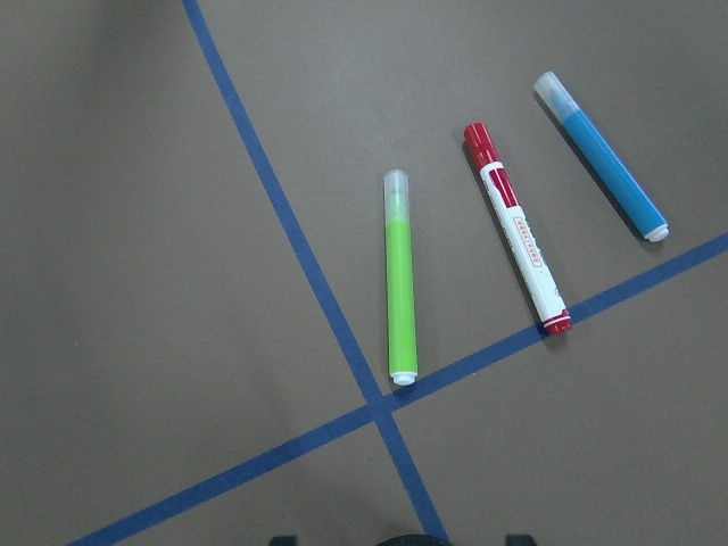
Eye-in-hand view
The extra depth of the point at (x=670, y=52) over the point at (x=87, y=388) is seven centimetres.
The direct distance between the point at (x=461, y=262) and the point at (x=289, y=232) works out to eleven centimetres.
Between the point at (x=717, y=140) and the point at (x=413, y=456), the greater distance from the camera belongs to the point at (x=717, y=140).
The distance of the point at (x=435, y=399) from the point at (x=87, y=388) is about twenty centimetres.
